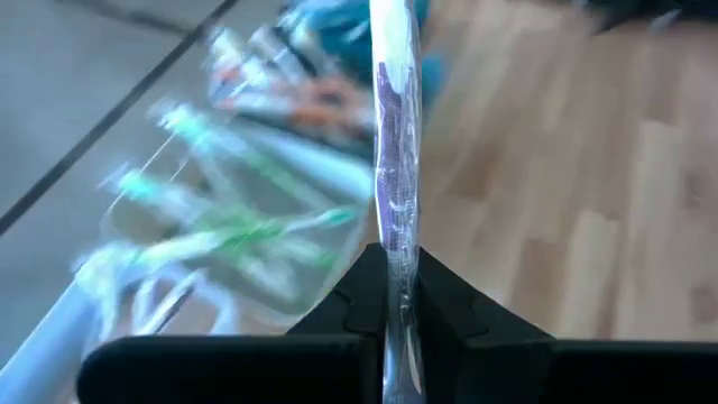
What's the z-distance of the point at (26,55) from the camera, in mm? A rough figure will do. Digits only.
1945
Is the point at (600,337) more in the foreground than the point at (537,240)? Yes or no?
Yes.
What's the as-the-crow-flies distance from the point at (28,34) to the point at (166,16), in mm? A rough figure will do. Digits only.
778
